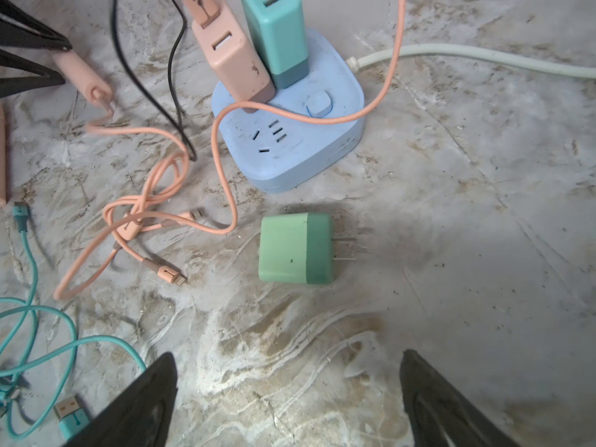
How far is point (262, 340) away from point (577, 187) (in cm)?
21.0

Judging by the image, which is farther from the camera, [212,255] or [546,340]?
[212,255]

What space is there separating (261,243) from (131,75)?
23.7cm

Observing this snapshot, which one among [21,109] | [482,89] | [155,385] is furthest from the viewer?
[21,109]

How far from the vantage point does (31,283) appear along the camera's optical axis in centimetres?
22.9

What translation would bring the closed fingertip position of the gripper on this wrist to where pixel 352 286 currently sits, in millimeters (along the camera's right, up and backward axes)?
(38, 12, -71)

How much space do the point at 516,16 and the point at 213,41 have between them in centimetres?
21.1

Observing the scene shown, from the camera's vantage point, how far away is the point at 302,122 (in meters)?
0.166

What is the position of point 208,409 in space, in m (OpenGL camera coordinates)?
(-0.061, -0.118, -0.169)

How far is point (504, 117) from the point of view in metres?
0.169

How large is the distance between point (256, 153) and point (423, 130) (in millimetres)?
117

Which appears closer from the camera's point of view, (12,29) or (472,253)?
(472,253)

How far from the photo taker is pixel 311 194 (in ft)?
0.611

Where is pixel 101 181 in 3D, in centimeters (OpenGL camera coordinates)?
(-19.1, 3.8, -23.6)

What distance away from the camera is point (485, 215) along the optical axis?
15.9 centimetres

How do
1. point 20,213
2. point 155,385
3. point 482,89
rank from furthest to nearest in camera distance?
point 20,213, point 482,89, point 155,385

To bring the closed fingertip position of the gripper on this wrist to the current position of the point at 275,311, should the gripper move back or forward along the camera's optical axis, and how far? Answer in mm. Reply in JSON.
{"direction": "forward", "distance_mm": 78}

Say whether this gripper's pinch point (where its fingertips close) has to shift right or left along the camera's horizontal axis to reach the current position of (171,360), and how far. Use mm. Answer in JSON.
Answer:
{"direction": "left", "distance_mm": 44}

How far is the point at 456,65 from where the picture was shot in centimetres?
18.4

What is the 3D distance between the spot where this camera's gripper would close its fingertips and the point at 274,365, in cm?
8.1

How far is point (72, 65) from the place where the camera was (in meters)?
0.254

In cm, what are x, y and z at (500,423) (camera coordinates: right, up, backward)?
(10.6, -9.8, -13.6)

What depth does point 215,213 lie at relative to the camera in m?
0.201

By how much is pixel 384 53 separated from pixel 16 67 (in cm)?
36.9

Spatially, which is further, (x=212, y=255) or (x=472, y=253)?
(x=212, y=255)

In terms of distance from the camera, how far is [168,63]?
0.245 metres

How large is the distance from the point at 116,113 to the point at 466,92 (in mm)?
315
